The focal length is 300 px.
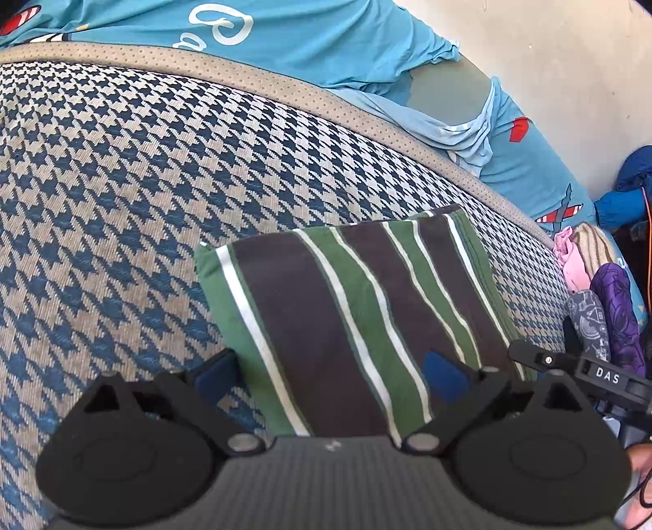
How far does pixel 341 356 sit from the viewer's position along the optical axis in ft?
0.513

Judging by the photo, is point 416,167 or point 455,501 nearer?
point 455,501

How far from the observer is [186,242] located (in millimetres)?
165

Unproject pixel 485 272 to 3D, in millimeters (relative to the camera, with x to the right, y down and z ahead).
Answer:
(144, -9, 262)

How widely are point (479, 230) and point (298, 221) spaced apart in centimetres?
27.6

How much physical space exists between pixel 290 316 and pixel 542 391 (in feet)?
0.389

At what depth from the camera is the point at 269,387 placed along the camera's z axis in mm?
139

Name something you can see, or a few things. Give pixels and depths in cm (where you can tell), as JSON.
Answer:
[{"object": "mattress", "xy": [122, 183], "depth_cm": 15.6}, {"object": "striped garment", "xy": [359, 326], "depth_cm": 16.7}, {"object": "perforated mesh-like edge band", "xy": [253, 77]}, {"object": "blue sheet", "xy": [326, 36], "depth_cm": 26.7}]

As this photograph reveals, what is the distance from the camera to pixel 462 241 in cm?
26.1

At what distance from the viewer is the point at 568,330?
392 mm

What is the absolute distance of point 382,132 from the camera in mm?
342

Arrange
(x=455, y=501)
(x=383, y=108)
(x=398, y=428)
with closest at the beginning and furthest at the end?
(x=455, y=501) < (x=398, y=428) < (x=383, y=108)

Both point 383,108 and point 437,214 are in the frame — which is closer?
point 437,214

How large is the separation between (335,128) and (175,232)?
22.7 cm

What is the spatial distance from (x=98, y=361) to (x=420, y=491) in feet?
0.472

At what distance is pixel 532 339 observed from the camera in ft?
1.086

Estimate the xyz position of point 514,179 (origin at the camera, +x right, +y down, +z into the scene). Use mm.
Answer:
(344, -191, 478)

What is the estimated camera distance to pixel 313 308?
15.8 cm
